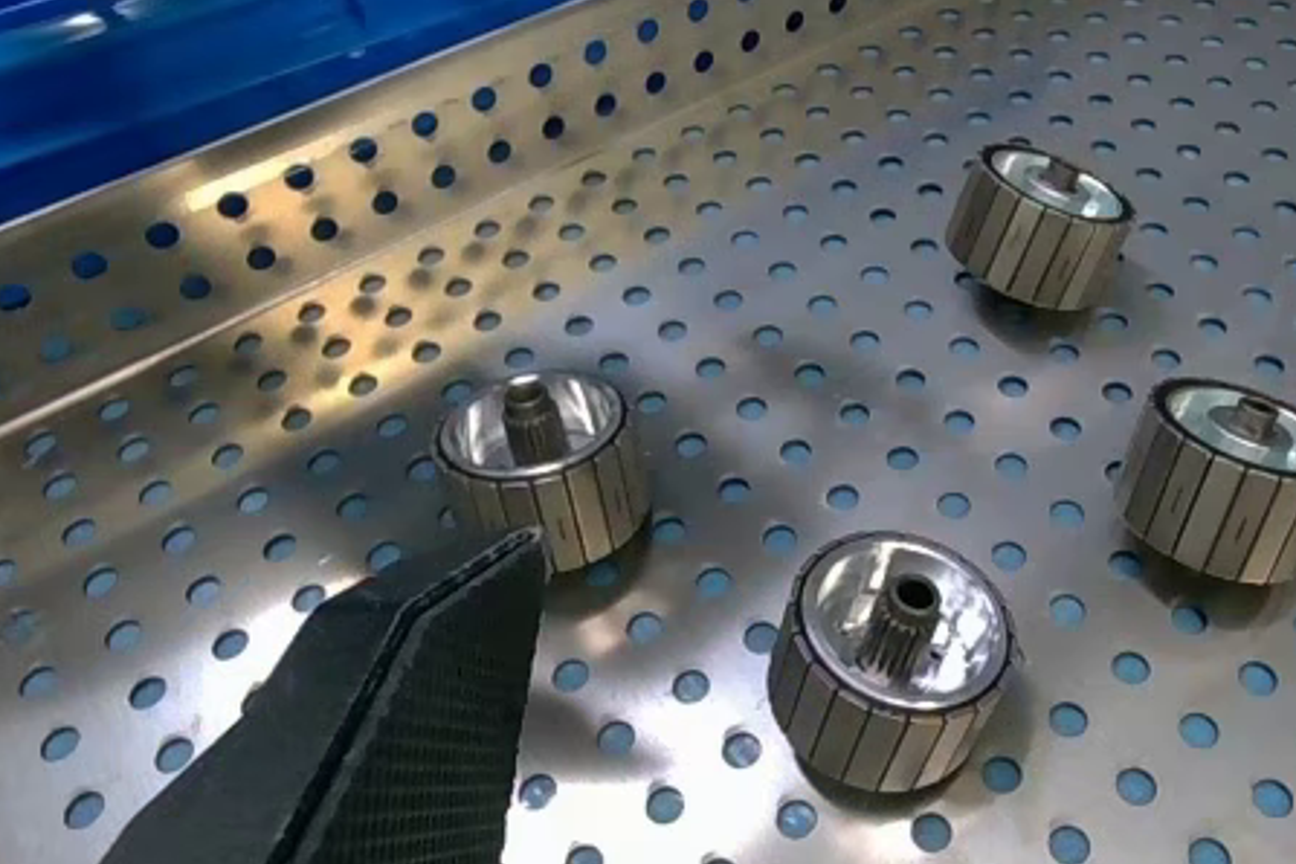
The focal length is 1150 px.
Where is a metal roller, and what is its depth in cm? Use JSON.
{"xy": [1039, 227], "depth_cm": 23.4}
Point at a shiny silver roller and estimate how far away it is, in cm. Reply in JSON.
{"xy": [1230, 482], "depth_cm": 18.5}
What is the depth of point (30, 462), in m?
0.23
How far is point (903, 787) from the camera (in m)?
0.18
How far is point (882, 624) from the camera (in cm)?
17.3
